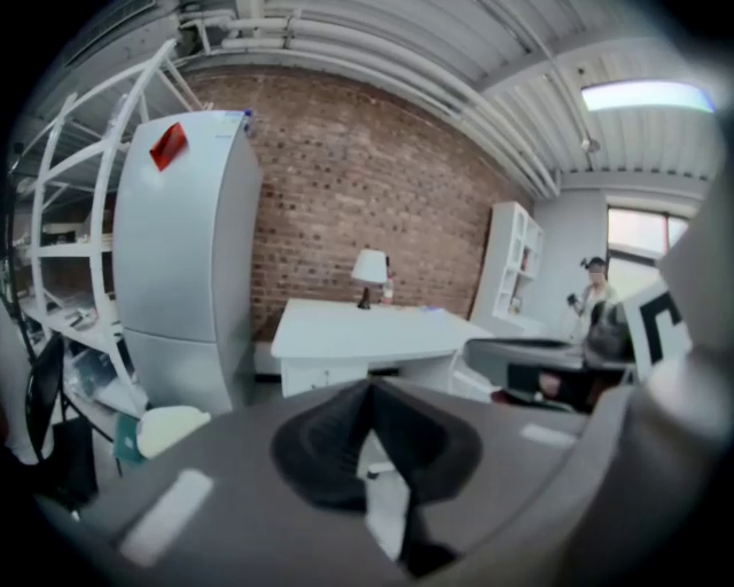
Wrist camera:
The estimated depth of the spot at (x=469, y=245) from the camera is 154.8cm.
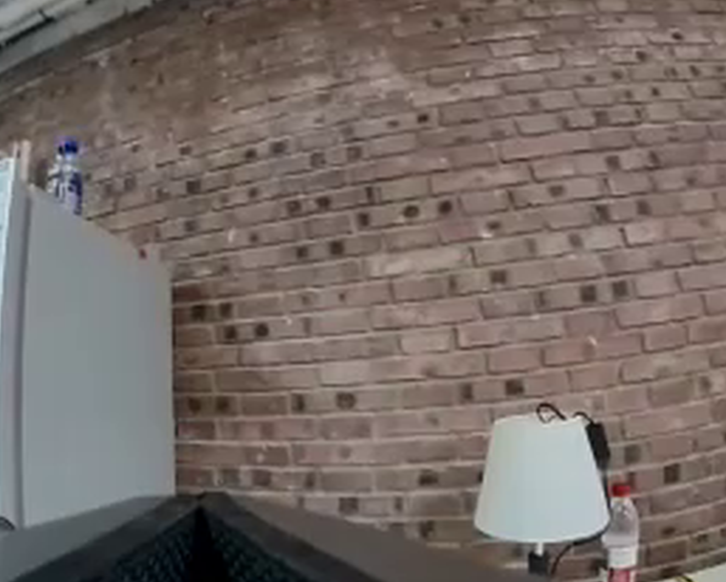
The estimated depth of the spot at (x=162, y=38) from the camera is 116.6cm.
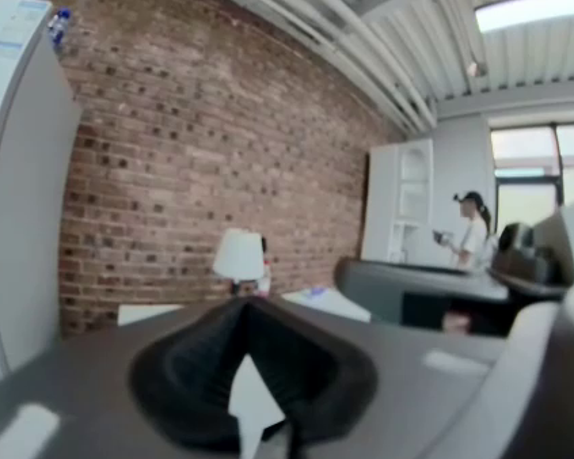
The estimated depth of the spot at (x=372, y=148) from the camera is 178.5cm.
